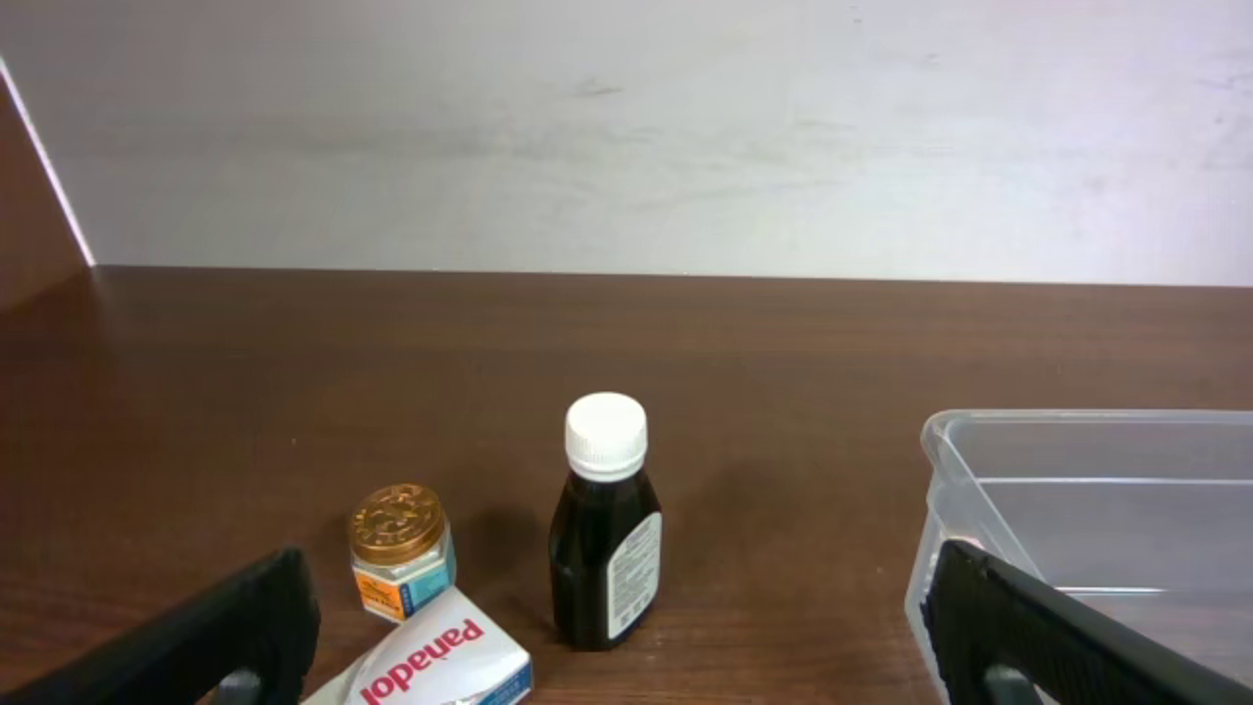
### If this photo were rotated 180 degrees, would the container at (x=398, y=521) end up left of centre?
no

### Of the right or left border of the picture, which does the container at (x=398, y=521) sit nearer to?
left

